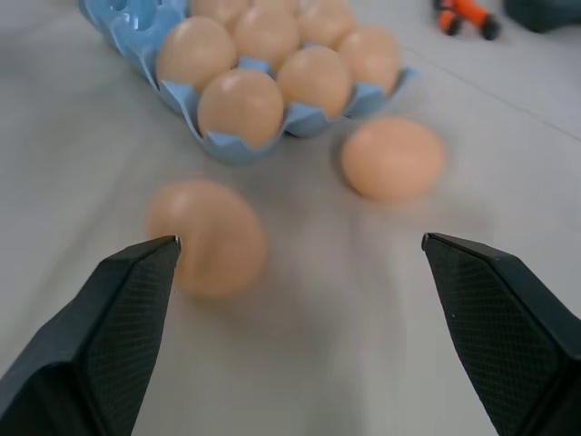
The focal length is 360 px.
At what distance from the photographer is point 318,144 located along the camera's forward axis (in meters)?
0.218

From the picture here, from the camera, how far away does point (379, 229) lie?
0.595 ft

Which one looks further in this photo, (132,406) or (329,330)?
(329,330)

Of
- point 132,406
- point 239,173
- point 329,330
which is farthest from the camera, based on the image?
point 239,173

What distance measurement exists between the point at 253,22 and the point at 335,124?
0.253 feet

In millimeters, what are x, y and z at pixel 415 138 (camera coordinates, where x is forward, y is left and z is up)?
(177, -64, 39)

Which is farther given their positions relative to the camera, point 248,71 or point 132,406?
point 248,71

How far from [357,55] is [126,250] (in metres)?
0.176

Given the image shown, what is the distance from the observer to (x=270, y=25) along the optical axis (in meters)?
0.203

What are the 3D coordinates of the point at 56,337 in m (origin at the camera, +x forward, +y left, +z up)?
(0.057, 0.037, -0.019)

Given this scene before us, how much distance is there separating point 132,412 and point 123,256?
0.031 meters

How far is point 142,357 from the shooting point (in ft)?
0.242

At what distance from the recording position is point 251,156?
18.0cm

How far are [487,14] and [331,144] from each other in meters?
0.269

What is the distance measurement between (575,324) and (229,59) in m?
0.186

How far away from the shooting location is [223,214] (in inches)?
4.99

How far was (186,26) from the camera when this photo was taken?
0.188 m

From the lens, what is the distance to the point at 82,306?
6.2 cm

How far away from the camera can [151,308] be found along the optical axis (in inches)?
3.16

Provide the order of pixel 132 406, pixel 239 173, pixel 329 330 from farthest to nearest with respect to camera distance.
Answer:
pixel 239 173
pixel 329 330
pixel 132 406

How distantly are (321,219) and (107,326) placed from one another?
0.134 metres

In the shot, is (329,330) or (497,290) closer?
(497,290)

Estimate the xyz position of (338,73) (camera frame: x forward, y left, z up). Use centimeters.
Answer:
(18.5, -2.7, 7.4)
